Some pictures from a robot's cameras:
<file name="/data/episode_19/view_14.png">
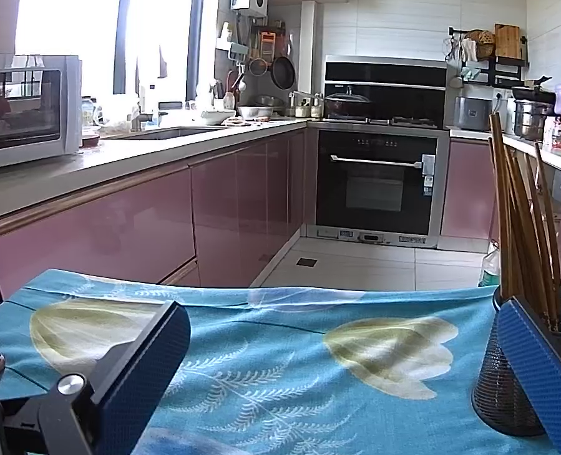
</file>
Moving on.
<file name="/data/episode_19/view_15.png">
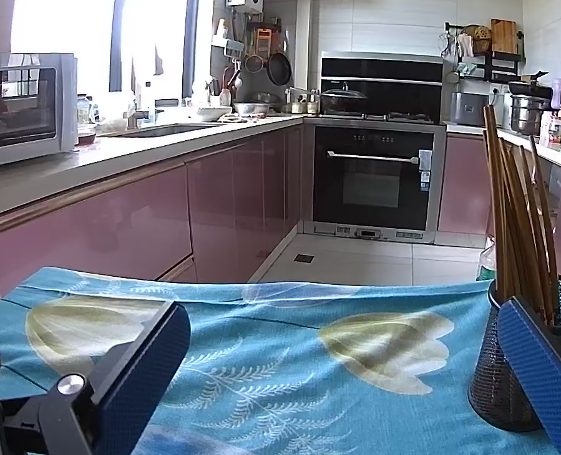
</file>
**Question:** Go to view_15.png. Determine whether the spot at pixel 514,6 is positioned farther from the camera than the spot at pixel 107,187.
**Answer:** Yes

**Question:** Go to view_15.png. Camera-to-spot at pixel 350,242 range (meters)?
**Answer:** ~2.48 m

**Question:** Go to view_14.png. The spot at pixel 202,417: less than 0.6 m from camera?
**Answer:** Yes

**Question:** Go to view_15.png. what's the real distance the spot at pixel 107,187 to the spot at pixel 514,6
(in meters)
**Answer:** ~2.93 m

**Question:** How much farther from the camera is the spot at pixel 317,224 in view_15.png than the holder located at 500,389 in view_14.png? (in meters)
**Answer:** 2.37 m

